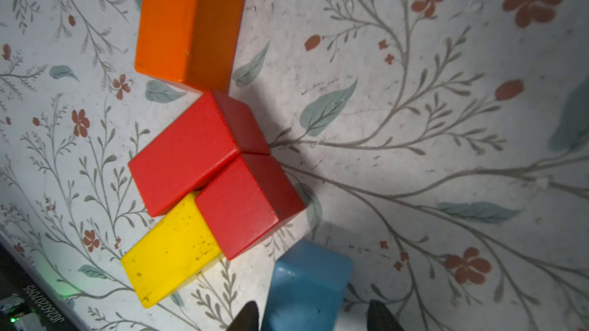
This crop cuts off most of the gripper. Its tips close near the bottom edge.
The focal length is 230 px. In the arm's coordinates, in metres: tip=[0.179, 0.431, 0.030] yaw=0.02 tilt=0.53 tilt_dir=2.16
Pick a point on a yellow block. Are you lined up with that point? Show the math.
Yellow block: at (169, 253)
Spot straight below the gripper: (317, 315)
Offset right in the image ≈ -0.067 m
Offset up in the image ≈ 0.020 m
Image right, in the arm's axes = (cos(yaw), sin(yaw)) = (cos(0.02), sin(0.02)) = (1.000, 0.020)
Image up, in the arm's axes = (-sin(yaw), cos(yaw)) = (-0.020, 1.000)
Move = offset right × image right + offset up × image up = -0.067 × (1.000, 0.020) + 0.020 × (-0.020, 1.000) = (-0.067, 0.019) m
Target = tip + move = (0.179, 0.431) + (-0.067, 0.019) = (0.112, 0.450) m
Length of the move = √((-0.067)² + 0.019²) = 0.070 m
Lined up (within 0.02 m)? 0.070 ≥ 0.02, so no
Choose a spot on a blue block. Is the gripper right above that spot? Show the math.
Blue block: at (300, 313)
Spot straight below the gripper: (317, 315)
Offset right in the image ≈ -0.003 m
Offset up in the image ≈ 0.005 m
Image right, in the arm's axes = (cos(yaw), sin(yaw)) = (cos(0.02), sin(0.02)) = (1.000, 0.020)
Image up, in the arm's axes = (-sin(yaw), cos(yaw)) = (-0.020, 1.000)
Move = offset right × image right + offset up × image up = -0.003 × (1.000, 0.020) + 0.005 × (-0.020, 1.000) = (-0.003, 0.005) m
Target = tip + move = (0.179, 0.431) + (-0.003, 0.005) = (0.176, 0.436) m
Length of the move = √((-0.003)² + 0.005²) = 0.006 m
Lined up (within 0.02 m)? 0.006 < 0.02, so yes
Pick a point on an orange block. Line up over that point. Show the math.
Orange block: at (186, 30)
Spot straight below the gripper: (317, 315)
Offset right in the image ≈ -0.052 m
Offset up in the image ≈ 0.109 m
Image right, in the arm's axes = (cos(yaw), sin(yaw)) = (cos(0.02), sin(0.02)) = (1.000, 0.020)
Image up, in the arm's axes = (-sin(yaw), cos(yaw)) = (-0.020, 1.000)
Move = offset right × image right + offset up × image up = -0.052 × (1.000, 0.020) + 0.109 × (-0.020, 1.000) = (-0.054, 0.108) m
Target = tip + move = (0.179, 0.431) + (-0.054, 0.108) = (0.125, 0.539) m
Length of the move = √((-0.054)² + 0.108²) = 0.121 m
Lined up already (within 0.02 m)? 0.121 ≥ 0.02, so no
